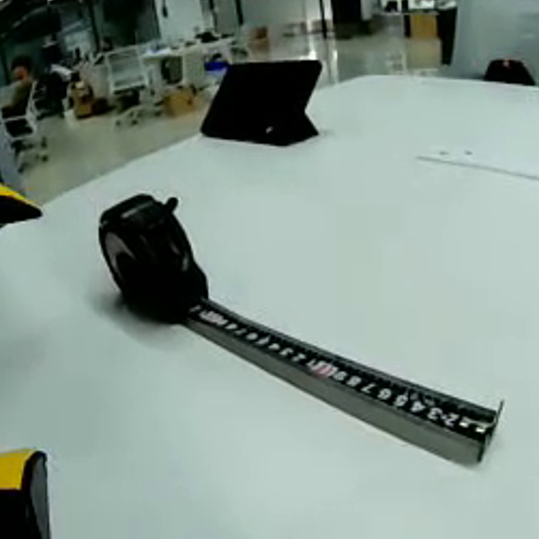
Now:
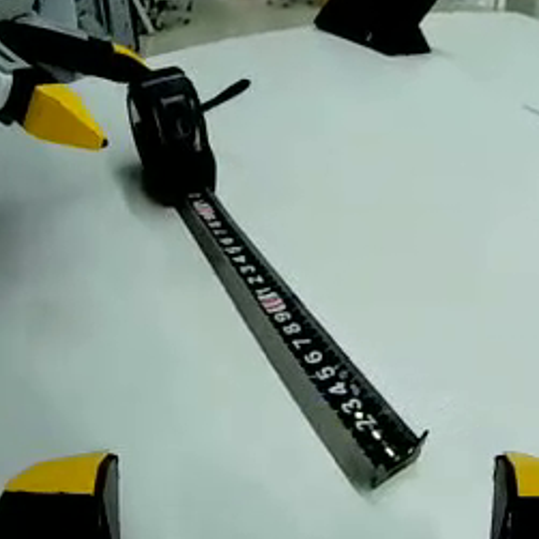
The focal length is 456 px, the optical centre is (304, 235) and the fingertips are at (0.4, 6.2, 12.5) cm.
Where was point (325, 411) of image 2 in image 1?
[416, 426]
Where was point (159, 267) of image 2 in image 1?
[189, 376]
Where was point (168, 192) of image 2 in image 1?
[169, 312]
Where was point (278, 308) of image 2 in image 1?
[331, 371]
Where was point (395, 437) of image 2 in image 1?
[479, 418]
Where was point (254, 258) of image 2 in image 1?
[286, 342]
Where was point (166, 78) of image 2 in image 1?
[142, 206]
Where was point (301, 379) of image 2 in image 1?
[383, 413]
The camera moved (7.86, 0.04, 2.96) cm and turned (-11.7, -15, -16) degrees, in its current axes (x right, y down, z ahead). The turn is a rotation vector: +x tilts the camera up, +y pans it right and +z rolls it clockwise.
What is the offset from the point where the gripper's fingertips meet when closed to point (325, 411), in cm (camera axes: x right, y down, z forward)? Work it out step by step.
In image 1: (416, 426)
Lens distortion: large, but it mostly cancels out here
With the camera's turn undone = (416, 426) rotated by (11.7, 15, 16) degrees = (492, 376)
Shift in x = 492 - 325 = 167 px
Pixels from centre = 492 - 304 = 188 px
Depth = (focal length · move right - pixels from centre · move ahead) / shift = (456 · 7.86 - 188 · 2.96) / 167 = (3584.16 - 556.48) / 167 = 3027.68 / 167 = 18.1 cm
Right of the camera ≈ 0.9 cm
Down from the camera ≈ 7.4 cm
Offset = (right, down, depth) - fingertips = (0.9, 7.4, 18.1) - (0.4, 6.2, 12.5) = (0.5, 1.2, 5.6) cm
Between the fingers? no
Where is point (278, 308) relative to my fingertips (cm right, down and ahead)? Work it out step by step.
In image 1: (331, 371)
Lens distortion: small
With the camera's turn undone = (331, 371) rotated by (11.7, 15, 16) degrees = (424, 297)
Shift in x = 424 - 278 = 146 px
Pixels from centre = 424 - 304 = 120 px
Depth = (focal length · move right - pixels from centre · move ahead) / shift = (456 · 7.86 - 120 · 2.96) / 146 = (3584.16 - 355.2) / 146 = 3228.96 / 146 = 22.1 cm
Right of the camera = (x - centre x) · depth / focal length = (278 - 304) · 22.1 / 456 = -1.3 cm
Down from the camera = (y - centre y) · depth / focal length = (308 - 235) · 22.1 / 456 = 3.5 cm
Offset = (right, down, depth) - fingertips = (-1.3, 3.5, 22.1) - (0.4, 6.2, 12.5) = (-1.7, -2.7, 9.6) cm
Between the fingers? no
